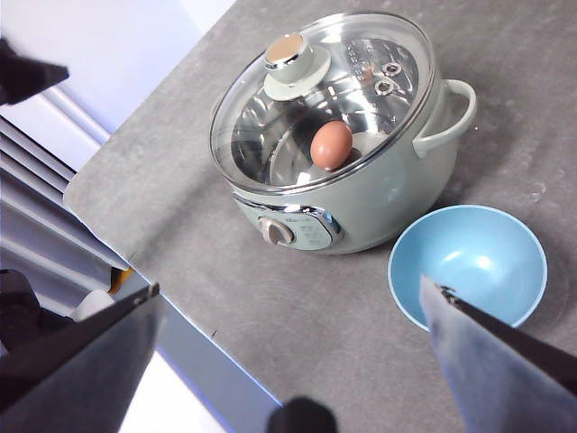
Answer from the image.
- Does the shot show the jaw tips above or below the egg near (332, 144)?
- In the shot, the jaw tips are below the egg near (332, 144).
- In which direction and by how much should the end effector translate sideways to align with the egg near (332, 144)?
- It comes to 4 cm to the right.
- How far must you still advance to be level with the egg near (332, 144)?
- Approximately 31 cm.
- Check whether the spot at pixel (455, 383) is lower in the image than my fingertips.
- Yes.
